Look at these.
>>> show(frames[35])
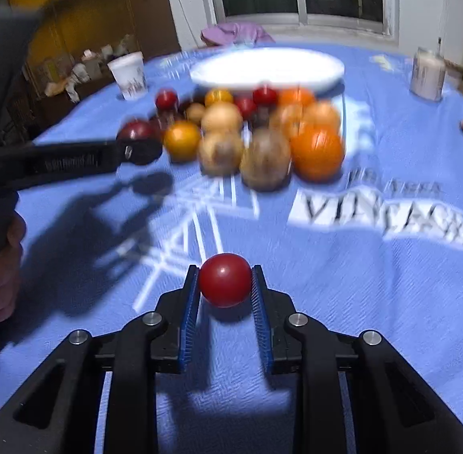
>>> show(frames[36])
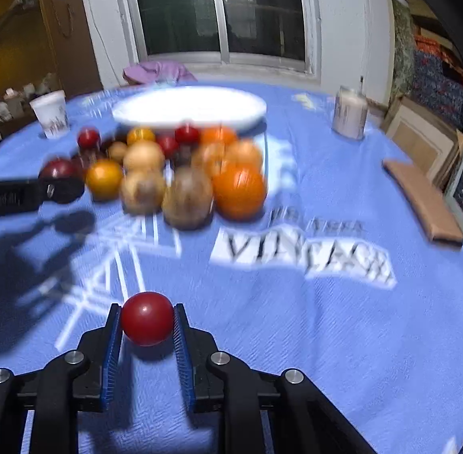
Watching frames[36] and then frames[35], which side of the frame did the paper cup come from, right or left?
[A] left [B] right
[A] left
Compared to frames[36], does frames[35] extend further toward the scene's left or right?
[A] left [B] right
[A] left
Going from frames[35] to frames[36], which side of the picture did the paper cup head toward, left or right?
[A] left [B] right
[A] left
